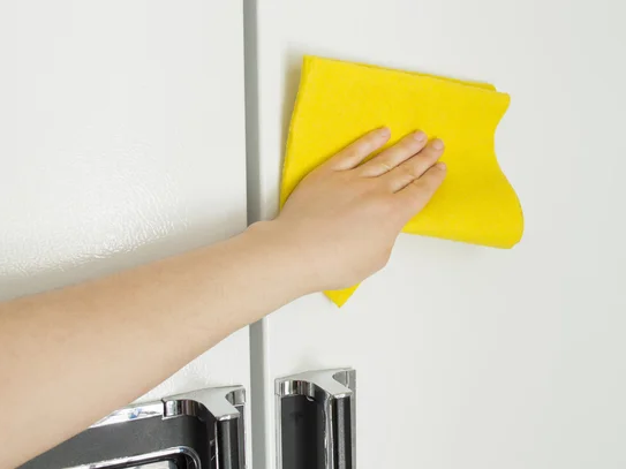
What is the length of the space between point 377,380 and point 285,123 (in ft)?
0.69

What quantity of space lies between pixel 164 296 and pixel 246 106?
0.55 ft

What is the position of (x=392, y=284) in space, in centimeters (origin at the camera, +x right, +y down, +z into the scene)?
(6, 4, 57)

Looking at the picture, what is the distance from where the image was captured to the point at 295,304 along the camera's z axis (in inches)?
20.7

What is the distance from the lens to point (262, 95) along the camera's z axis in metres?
0.51

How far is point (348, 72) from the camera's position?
1.70 ft

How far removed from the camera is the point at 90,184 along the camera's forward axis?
459mm

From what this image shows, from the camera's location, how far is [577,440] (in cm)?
68

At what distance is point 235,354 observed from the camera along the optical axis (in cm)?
51

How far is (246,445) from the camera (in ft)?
1.69

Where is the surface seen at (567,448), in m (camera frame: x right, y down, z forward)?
(0.24, 0.20, 0.67)

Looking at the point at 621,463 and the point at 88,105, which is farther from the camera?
the point at 621,463

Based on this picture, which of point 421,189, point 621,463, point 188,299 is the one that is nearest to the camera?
point 188,299

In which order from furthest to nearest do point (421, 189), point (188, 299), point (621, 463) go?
point (621, 463) → point (421, 189) → point (188, 299)

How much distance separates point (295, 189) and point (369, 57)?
0.40 ft

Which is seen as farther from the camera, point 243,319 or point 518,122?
point 518,122

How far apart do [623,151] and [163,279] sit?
1.55ft

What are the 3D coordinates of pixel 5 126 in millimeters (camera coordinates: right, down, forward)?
(-181, -64, 431)

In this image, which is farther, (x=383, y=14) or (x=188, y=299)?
(x=383, y=14)

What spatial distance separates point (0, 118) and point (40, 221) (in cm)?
6

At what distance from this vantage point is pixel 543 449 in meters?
0.65

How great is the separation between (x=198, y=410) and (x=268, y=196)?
0.51ft

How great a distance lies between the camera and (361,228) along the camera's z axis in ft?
1.68
